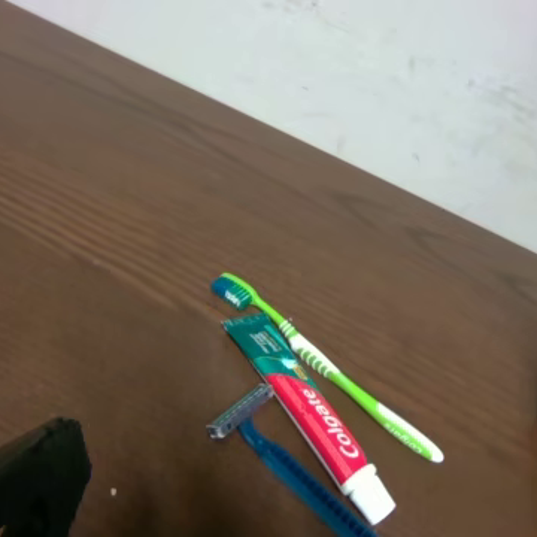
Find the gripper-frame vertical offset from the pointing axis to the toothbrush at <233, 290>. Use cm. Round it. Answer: 9 cm down.
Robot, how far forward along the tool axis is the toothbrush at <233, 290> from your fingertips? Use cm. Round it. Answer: 22 cm forward.
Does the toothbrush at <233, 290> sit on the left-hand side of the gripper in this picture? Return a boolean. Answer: True
